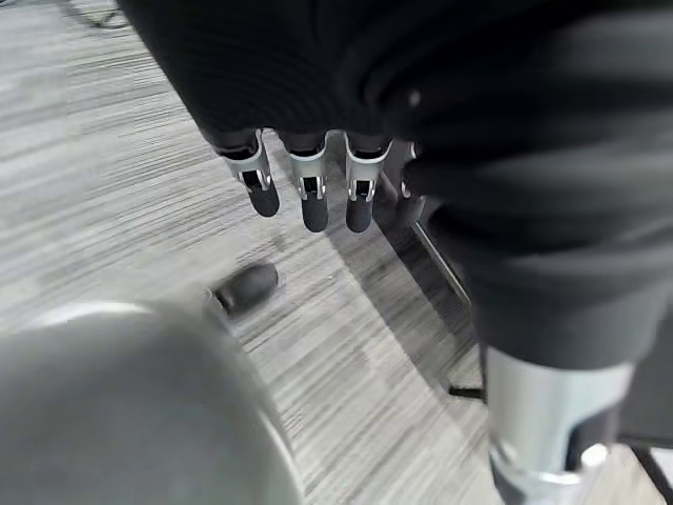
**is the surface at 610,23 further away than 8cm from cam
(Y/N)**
N

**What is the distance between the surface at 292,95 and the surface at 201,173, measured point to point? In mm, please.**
It comes to 646mm.

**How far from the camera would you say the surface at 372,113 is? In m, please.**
About 0.074m.

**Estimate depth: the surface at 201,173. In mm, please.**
641mm, roughly.

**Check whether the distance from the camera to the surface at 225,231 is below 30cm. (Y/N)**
N

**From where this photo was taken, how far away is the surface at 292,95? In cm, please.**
It's about 7.5cm away.

